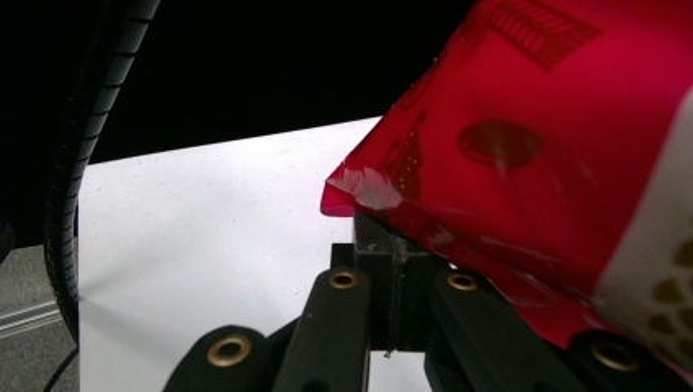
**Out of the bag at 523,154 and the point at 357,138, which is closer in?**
The bag at 523,154

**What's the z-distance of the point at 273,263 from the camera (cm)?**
Around 24.8cm

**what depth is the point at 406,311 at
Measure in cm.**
Around 8.1cm

